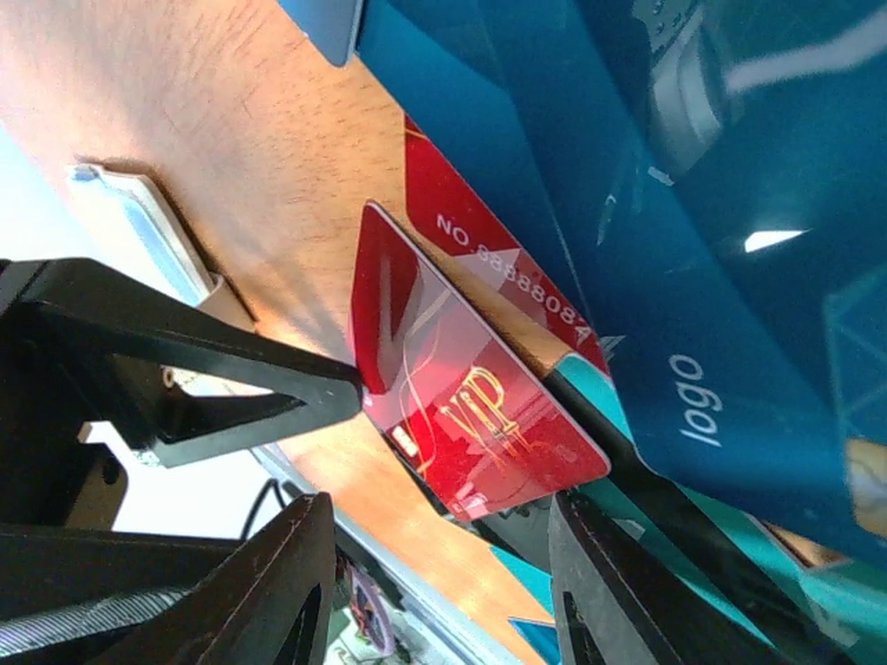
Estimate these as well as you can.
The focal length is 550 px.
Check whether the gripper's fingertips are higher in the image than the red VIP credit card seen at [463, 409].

No.

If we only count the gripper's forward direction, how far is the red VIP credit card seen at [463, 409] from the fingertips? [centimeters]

Estimated 1.6 cm.

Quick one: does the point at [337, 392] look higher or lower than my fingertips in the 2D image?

The point at [337, 392] is higher in the 2D image.

